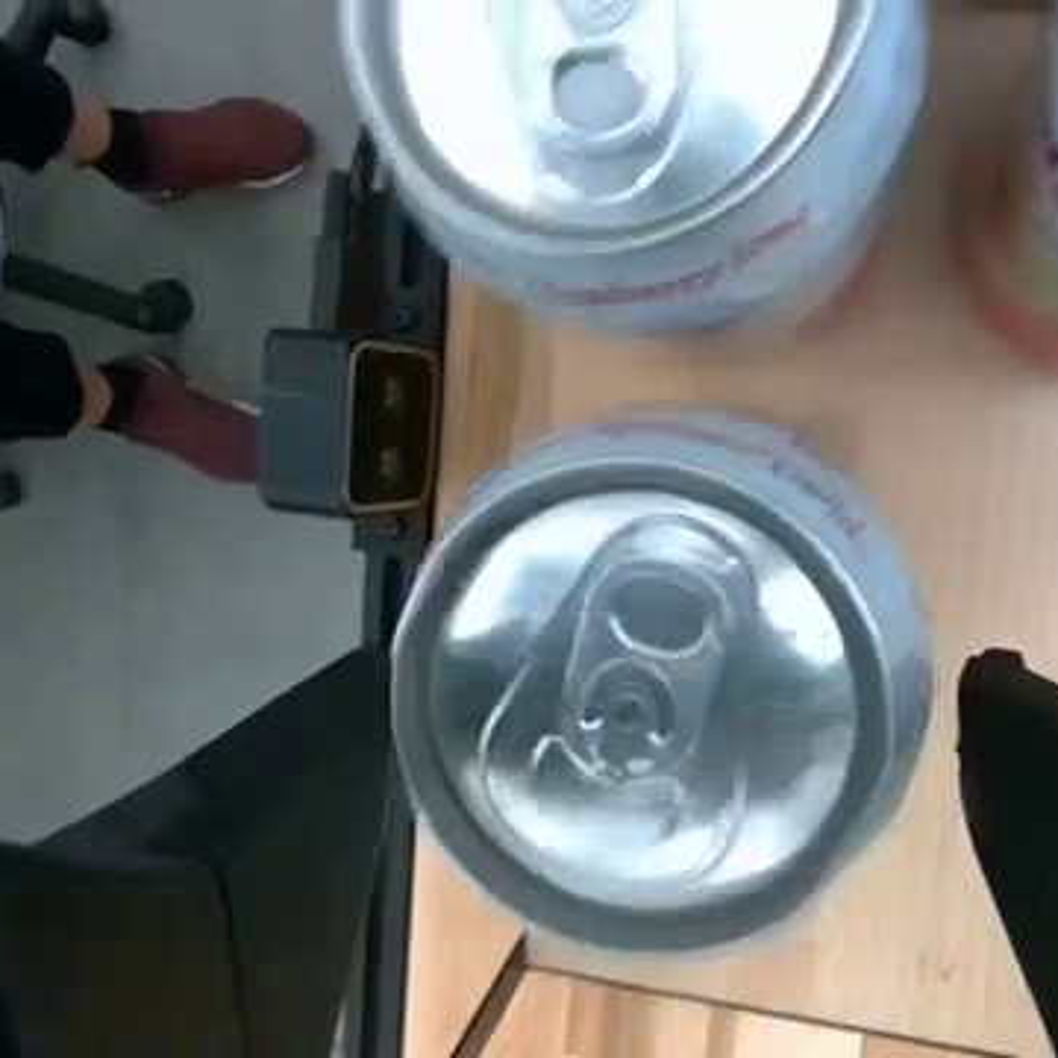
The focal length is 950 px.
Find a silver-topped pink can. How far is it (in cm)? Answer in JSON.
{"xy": [659, 706], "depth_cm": 9.5}
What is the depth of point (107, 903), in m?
0.044
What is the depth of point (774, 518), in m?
0.093
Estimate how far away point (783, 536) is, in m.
0.093
